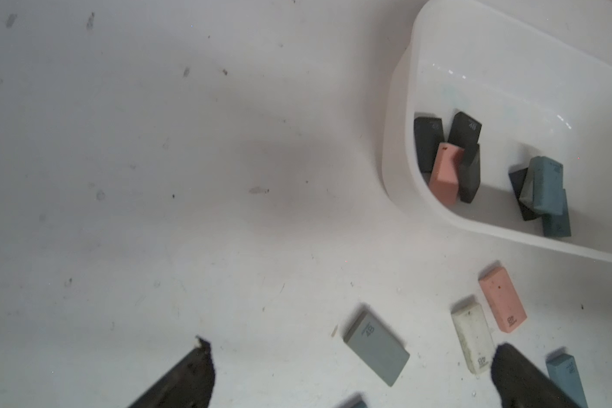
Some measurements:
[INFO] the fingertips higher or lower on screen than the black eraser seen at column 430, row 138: Lower.
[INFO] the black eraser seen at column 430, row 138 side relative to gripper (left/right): Right.
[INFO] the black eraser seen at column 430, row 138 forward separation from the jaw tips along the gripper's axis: 17.7 centimetres.
